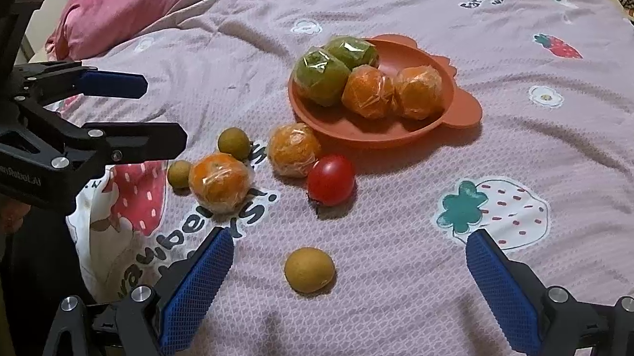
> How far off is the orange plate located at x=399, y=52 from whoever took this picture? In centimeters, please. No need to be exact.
Approximately 28 cm
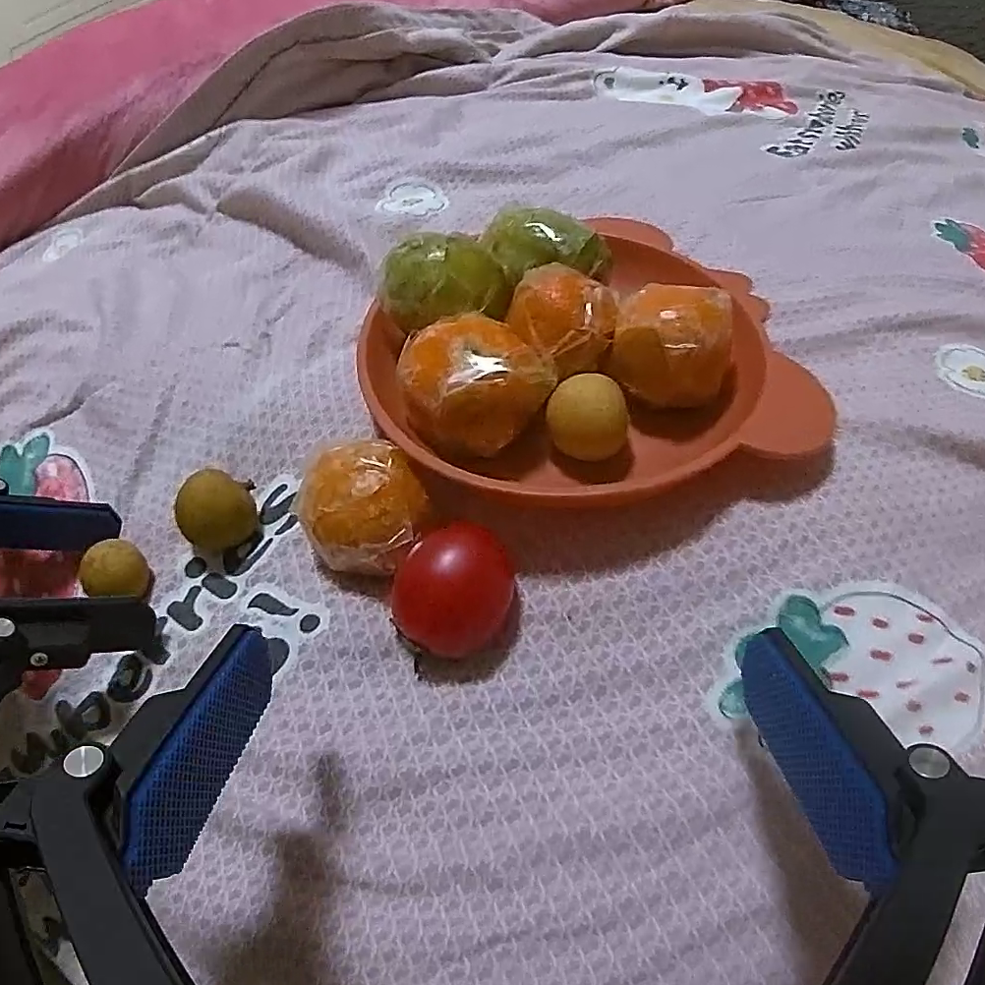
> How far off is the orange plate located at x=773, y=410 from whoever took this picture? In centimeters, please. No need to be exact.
Approximately 16 cm
